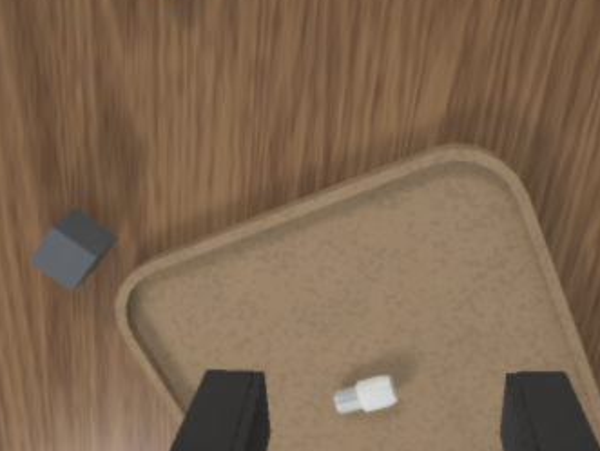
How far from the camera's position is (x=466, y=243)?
0.346 metres

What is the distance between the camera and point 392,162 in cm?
34.0

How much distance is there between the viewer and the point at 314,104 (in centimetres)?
33.6

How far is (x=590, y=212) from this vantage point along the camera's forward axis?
33.1 centimetres

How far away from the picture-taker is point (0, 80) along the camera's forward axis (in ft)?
1.186

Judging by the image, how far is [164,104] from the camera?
350 millimetres

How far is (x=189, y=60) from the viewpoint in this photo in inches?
13.37
